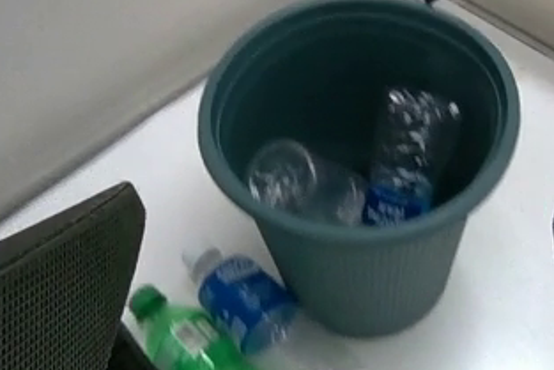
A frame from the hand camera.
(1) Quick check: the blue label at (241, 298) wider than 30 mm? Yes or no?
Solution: Yes
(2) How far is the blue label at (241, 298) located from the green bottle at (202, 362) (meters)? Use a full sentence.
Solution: The segment joining the blue label at (241, 298) and the green bottle at (202, 362) has a length of 0.061 m.
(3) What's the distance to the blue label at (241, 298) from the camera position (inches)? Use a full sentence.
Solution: Looking through the camera, the blue label at (241, 298) is about 23.8 in away.
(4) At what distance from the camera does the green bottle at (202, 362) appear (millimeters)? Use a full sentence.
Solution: The green bottle at (202, 362) appears at a camera distance of 575 mm.
